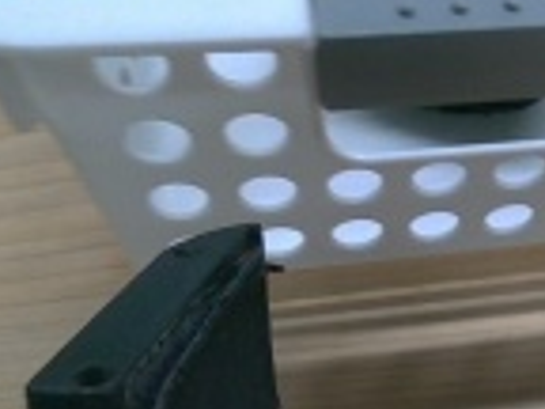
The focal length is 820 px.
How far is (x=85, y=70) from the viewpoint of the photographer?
11.0 centimetres

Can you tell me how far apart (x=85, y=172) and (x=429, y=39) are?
58 mm

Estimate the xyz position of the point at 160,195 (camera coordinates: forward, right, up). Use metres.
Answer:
(0.137, -0.016, 0.001)

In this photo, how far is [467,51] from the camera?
0.097 metres

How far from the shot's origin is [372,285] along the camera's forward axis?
16.3 cm

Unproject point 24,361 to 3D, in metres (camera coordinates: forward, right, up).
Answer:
(0.164, -0.044, -0.029)

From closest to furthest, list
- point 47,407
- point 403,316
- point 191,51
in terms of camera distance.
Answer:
point 47,407
point 191,51
point 403,316

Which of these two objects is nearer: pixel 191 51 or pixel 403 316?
pixel 191 51

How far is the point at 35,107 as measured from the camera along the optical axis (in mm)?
118

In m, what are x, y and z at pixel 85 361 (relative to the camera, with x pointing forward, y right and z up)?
(0.073, -0.015, -0.013)

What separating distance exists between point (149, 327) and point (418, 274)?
0.094 m

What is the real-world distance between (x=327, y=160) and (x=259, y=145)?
1.1cm

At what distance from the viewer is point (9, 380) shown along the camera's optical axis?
16.1cm

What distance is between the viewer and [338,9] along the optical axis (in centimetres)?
9.8

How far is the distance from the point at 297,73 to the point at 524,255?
78 millimetres

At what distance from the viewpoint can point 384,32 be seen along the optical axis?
9.6 cm

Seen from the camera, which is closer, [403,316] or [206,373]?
[206,373]

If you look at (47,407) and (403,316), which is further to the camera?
(403,316)

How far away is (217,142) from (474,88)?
0.041 meters

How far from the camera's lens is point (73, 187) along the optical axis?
0.189m

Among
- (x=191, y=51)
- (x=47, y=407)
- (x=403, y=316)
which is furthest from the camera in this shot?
(x=403, y=316)

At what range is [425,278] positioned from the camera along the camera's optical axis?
16.2 cm

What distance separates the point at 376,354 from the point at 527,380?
0.029 m
